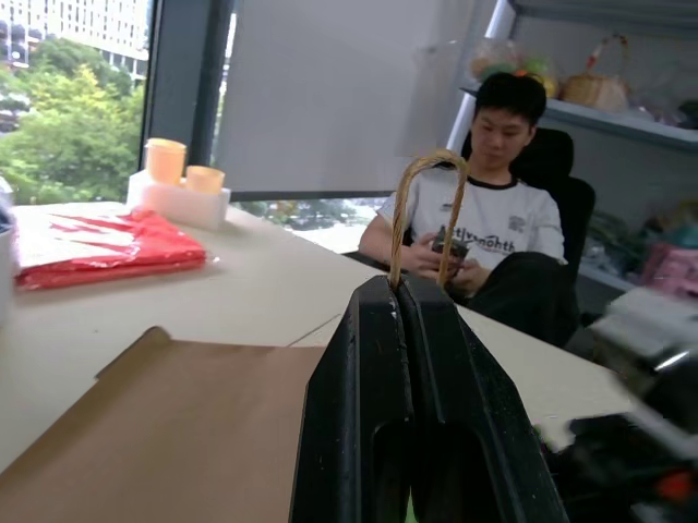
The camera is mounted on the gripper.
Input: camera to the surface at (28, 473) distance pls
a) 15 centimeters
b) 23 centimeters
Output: b
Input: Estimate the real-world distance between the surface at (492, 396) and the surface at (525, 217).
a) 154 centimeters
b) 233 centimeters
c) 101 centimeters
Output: c
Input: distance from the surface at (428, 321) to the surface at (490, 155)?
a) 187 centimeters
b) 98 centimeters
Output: b
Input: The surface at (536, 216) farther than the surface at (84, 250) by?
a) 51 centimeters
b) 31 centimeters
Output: a
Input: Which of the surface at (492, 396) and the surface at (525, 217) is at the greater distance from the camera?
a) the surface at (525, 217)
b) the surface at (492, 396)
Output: a
